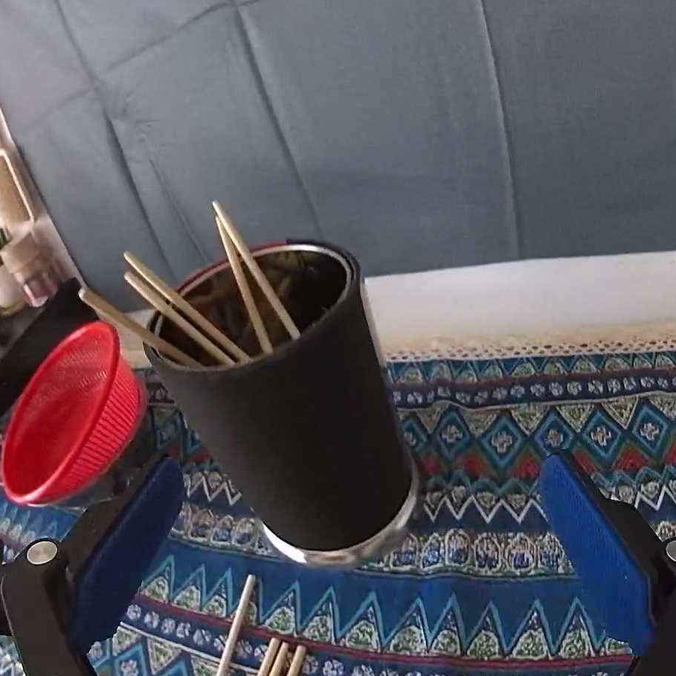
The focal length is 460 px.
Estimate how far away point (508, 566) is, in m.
0.227
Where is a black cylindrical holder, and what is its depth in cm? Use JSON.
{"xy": [300, 426], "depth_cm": 18.8}
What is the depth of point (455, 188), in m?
0.407
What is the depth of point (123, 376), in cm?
33.5
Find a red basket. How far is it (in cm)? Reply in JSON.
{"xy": [105, 399], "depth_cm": 29.6}
